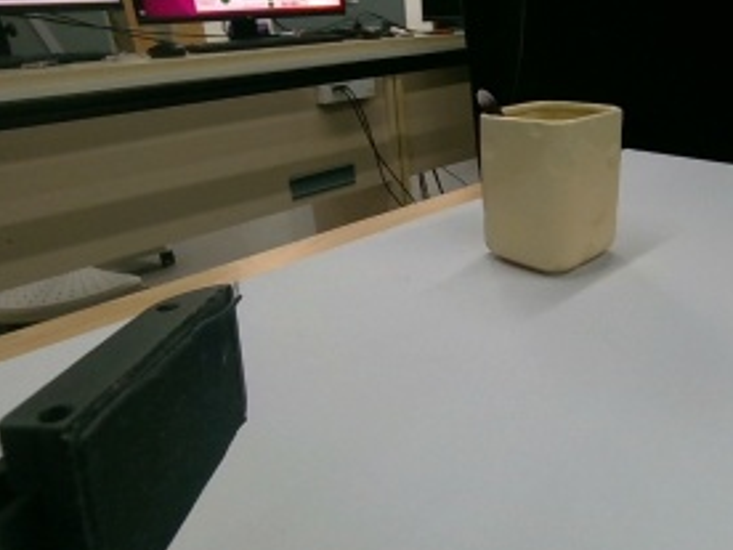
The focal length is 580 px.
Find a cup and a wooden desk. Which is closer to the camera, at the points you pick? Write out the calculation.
Cup: at (551, 184), depth ≈ 38.2 cm
Wooden desk: at (158, 126), depth ≈ 130.7 cm
Compare the depths: 38.2 < 130.7
Answer: cup
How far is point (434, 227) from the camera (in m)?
0.53
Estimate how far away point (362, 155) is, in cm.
170.1
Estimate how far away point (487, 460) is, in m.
0.25
